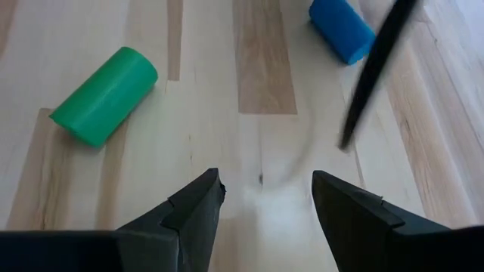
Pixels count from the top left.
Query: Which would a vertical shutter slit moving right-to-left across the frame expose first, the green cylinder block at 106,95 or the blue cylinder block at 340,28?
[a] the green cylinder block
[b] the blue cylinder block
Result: b
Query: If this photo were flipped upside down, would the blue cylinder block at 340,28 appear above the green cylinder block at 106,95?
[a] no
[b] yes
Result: a
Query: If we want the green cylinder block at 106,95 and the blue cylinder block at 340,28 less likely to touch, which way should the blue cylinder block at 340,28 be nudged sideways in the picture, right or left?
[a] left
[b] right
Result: b
